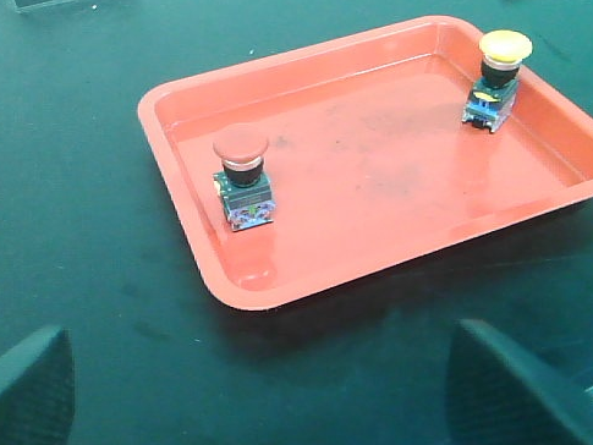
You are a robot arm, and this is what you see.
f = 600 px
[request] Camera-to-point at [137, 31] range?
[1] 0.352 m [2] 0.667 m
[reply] [2] 0.667 m
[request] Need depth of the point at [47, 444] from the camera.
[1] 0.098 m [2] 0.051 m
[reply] [1] 0.098 m
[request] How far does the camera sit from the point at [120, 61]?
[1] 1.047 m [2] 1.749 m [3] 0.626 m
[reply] [3] 0.626 m
